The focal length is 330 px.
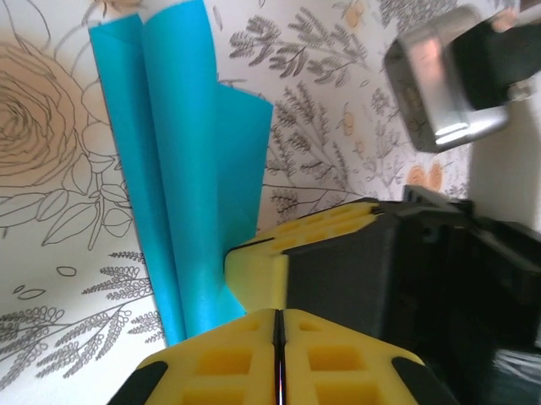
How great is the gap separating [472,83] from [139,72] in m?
0.104

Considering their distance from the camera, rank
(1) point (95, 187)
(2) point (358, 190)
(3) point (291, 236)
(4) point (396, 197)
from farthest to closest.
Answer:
(4) point (396, 197) → (2) point (358, 190) → (3) point (291, 236) → (1) point (95, 187)

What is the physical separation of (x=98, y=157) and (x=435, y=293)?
4.66 inches

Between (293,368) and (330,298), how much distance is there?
50mm

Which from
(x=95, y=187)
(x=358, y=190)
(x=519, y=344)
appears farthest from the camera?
(x=358, y=190)

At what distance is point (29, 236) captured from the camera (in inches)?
3.67

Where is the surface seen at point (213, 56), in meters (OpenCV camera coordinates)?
(-0.020, -0.049, 0.109)

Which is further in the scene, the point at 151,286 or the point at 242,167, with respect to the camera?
the point at 242,167

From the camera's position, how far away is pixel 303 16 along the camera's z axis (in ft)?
0.542

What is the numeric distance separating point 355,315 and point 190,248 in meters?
0.061

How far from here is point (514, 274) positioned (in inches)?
3.32

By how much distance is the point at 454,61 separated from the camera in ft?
0.317

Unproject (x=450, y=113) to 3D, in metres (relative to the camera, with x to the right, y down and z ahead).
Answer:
(0.055, -0.028, 0.100)

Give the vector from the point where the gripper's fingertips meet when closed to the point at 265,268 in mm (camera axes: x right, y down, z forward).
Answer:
(-5, -12, 20)

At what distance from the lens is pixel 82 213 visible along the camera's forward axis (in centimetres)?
10.2

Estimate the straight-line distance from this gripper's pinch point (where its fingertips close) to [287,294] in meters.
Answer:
0.017

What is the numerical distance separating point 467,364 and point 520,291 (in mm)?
26

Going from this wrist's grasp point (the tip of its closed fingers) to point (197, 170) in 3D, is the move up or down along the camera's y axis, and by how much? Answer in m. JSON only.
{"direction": "up", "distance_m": 0.045}

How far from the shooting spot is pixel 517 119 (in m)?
0.099

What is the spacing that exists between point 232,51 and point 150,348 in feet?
0.399

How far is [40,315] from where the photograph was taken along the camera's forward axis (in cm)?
9.6

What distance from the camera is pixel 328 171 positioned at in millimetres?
186

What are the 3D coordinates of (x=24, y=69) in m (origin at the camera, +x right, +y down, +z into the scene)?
(-0.069, -0.037, 0.090)

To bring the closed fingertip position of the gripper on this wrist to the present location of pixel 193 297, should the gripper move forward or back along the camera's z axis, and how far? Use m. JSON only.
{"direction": "forward", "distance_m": 0.028}

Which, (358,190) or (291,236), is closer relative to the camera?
(291,236)

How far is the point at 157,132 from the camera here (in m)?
0.108

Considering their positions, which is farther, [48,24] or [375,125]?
[375,125]
